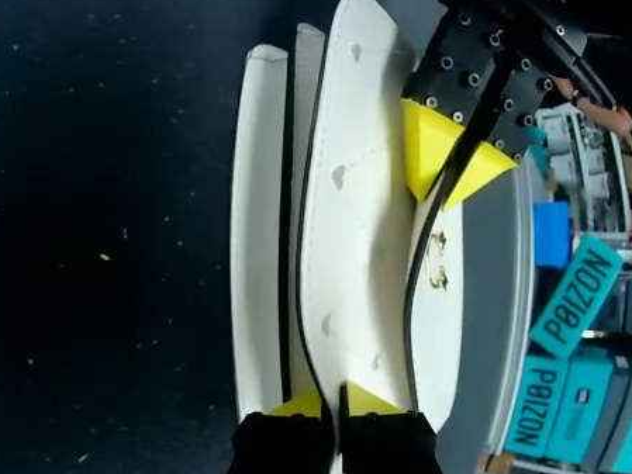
Find which of the point at (351, 401) and the point at (535, 183) lies farther from the camera. Format: JSON -> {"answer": "point at (535, 183)"}
How far away from the viewer does the white panel located at (345, 189) sit, in inches? Format: JSON -> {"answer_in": 4.1}
Report the depth value at the point at (394, 276). Report lengths in inches. Format: JSON -> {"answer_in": 5.0}
In this picture, how far from the camera is the point at (394, 319), in inches? Format: JSON -> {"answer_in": 5.0}
Can you measure the point at (197, 262) to the white panel located at (345, 189), in inches? Format: JSON -> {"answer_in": 2.3}
closer to camera: the point at (197, 262) or the point at (476, 464)? Format: JSON -> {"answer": "point at (197, 262)"}
Please give distance of the point at (394, 276) from the point at (476, 464). Report lengths in inches. Format: JSON -> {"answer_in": 21.9}
